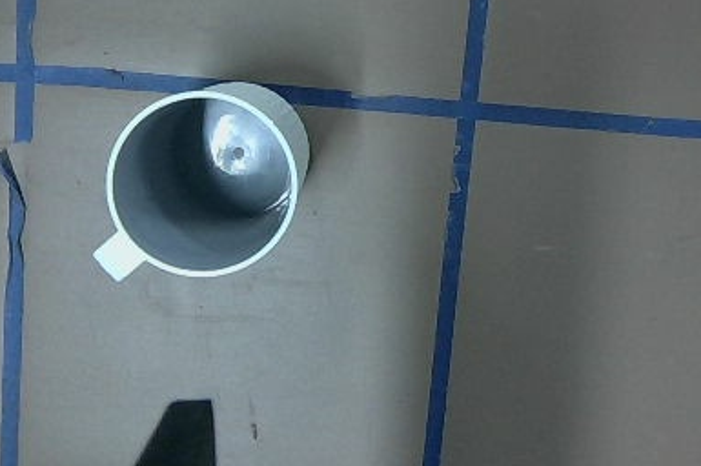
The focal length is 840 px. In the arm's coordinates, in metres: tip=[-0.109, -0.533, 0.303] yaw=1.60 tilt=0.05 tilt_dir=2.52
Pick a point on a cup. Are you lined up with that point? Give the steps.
Cup: pixel (206, 166)
Where the gripper would land: (409, 184)
Gap right in the picture ≈ -0.111 m
Gap up in the picture ≈ 0.013 m
Picture right, in the arm's axes = (cos(yaw), sin(yaw)) = (cos(1.60), sin(1.60)) = (-0.029, 1.000)
Picture up, in the arm's axes = (-sin(yaw), cos(yaw)) = (-1.000, -0.029)
Move = gap right × picture right + gap up × picture up = -0.111 × (-0.029, 1.000) + 0.013 × (-1.000, -0.029) = (-0.010, -0.111) m
New position = tip + move = (-0.109, -0.533) + (-0.010, -0.111) = (-0.119, -0.644) m
Length of the move = √((-0.010)² + (-0.111)²) = 0.111 m
Lined up (within 0.02 m)? 0.111 ≥ 0.02, so no
